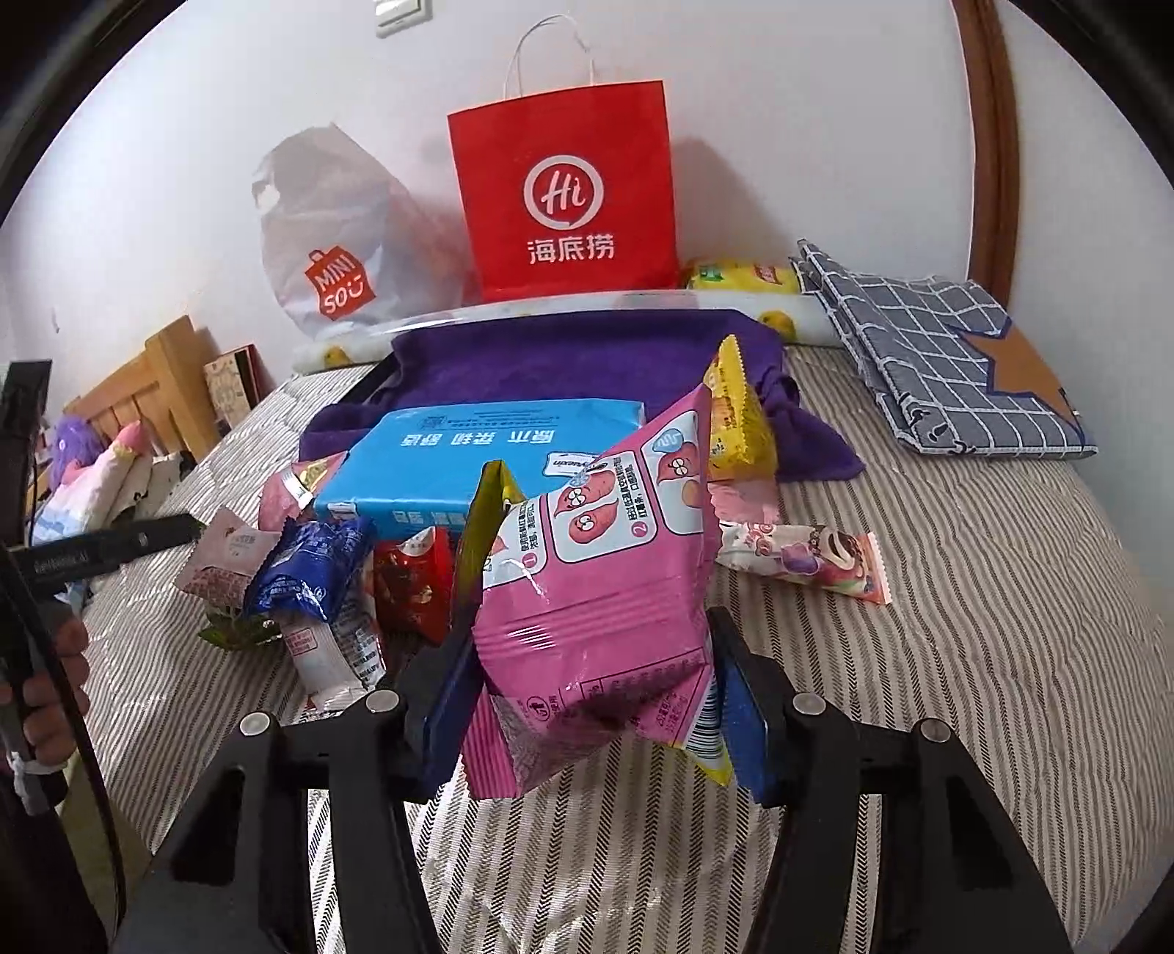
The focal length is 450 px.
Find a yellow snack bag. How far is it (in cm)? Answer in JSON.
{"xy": [735, 276], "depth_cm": 44.4}
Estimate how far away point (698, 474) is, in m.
0.10
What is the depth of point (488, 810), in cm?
13.1
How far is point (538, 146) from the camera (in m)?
0.35
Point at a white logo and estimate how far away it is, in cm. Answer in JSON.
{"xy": [564, 187], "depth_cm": 37.7}
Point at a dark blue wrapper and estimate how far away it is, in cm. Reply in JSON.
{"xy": [312, 564], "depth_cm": 14.7}
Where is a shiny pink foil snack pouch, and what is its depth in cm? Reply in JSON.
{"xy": [588, 630], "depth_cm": 9.0}
